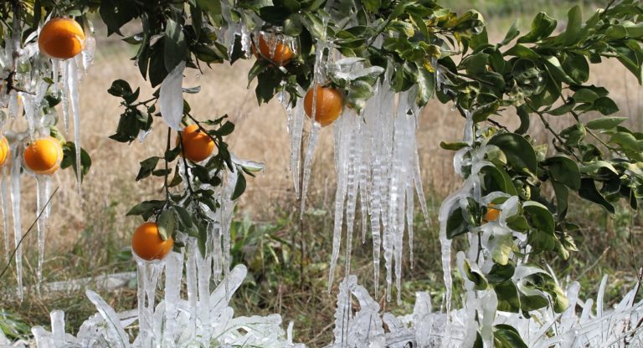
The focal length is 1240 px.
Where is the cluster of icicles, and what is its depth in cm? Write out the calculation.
Location: (365, 166)
Opposite edges: (330, 43), (398, 301)
Apparent size = √((398 - 330)² + (301 - 43)²) = 267 px
True size ≈ 45.5 cm
Distance from the camera = focal length × true size / apparent size = 1240 × 45.5 / 267 = 211.3 cm
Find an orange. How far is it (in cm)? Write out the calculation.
Location: (61, 38)
Opposite edges: (38, 40), (84, 36)
Apparent size = √((84 - 38)² + (40 - 36)²) = 46 px
True size ≈ 7.3 cm
Distance from the camera = focal length × true size / apparent size = 1240 × 7.3 / 46 = 196.8 cm
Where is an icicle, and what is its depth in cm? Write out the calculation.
Location: (340, 191)
Opposite edges: (328, 291), (343, 117)
Apparent size = √((343 - 328)² + (291 - 117)²) = 175 px
True size ≈ 29.7 cm
Distance from the camera = focal length × true size / apparent size = 1240 × 29.7 / 175 = 210.4 cm
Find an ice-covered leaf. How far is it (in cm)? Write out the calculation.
Location: (172, 98)
Opposite edges: (171, 127), (179, 63)
Apparent size = √((179 - 171)² + (127 - 63)²) = 64 px
True size ≈ 10.3 cm
Distance from the camera = focal length × true size / apparent size = 1240 × 10.3 / 64 = 199.6 cm
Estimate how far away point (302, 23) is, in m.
1.86
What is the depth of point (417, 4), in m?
1.94
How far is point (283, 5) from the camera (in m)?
1.86
